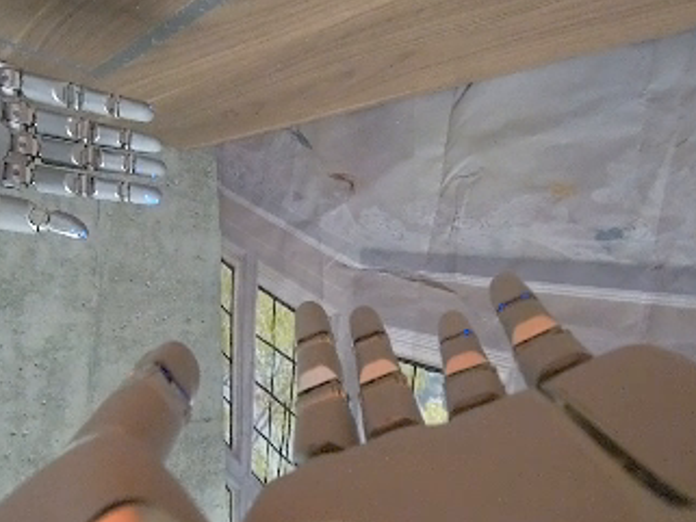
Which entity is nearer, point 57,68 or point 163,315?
point 57,68

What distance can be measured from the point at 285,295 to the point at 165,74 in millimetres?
312

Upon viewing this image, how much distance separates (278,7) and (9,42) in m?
0.34

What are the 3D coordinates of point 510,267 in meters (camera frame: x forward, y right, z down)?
(0.489, 0.161, 0.009)

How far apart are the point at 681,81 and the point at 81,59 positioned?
621mm

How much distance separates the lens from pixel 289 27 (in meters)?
0.48

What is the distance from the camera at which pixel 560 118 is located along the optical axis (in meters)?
0.48

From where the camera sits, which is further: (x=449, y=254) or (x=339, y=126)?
(x=339, y=126)

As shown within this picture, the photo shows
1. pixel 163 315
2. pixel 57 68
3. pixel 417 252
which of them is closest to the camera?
pixel 417 252

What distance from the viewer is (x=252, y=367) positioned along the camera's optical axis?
79.4 cm

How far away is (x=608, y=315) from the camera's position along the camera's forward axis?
421mm

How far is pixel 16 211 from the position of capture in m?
0.34

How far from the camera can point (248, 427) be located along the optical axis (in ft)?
2.62

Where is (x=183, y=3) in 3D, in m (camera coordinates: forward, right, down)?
(0.452, -0.148, -0.208)

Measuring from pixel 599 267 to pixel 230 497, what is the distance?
28.38 inches

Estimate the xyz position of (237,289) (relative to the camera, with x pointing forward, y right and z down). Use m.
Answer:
(0.830, -0.193, 0.048)

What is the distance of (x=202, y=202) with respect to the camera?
92.7cm

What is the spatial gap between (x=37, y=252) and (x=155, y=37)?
0.41 metres

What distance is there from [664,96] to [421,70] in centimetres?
22.5

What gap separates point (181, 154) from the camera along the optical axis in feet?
2.99

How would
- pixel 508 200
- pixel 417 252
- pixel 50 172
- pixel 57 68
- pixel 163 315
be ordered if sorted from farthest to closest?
1. pixel 163 315
2. pixel 57 68
3. pixel 417 252
4. pixel 508 200
5. pixel 50 172

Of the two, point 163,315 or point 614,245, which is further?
point 163,315

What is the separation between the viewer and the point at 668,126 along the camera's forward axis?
0.42 meters
